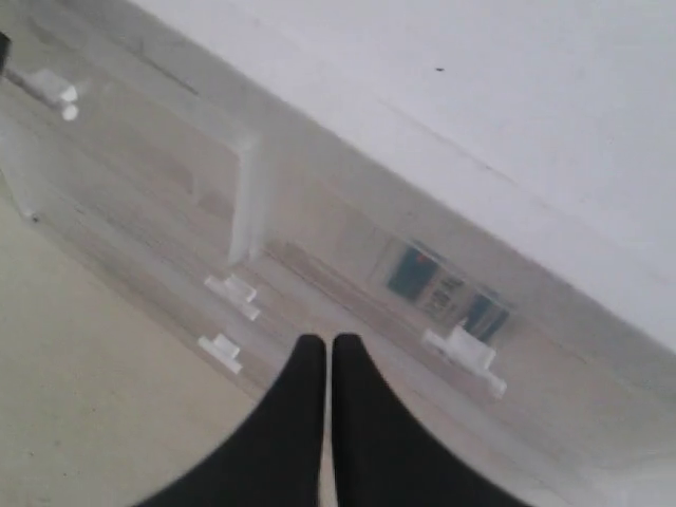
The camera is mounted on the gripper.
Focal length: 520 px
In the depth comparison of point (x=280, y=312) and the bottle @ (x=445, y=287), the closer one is the bottle @ (x=445, y=287).
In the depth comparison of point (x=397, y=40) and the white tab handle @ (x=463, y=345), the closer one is point (x=397, y=40).
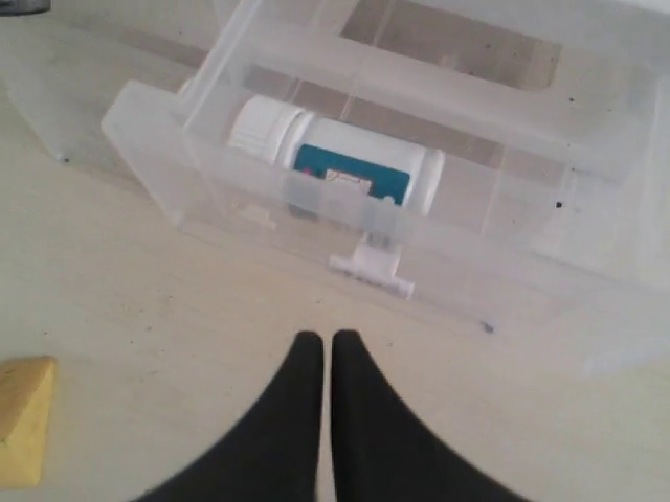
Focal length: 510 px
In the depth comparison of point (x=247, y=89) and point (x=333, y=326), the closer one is point (x=247, y=89).
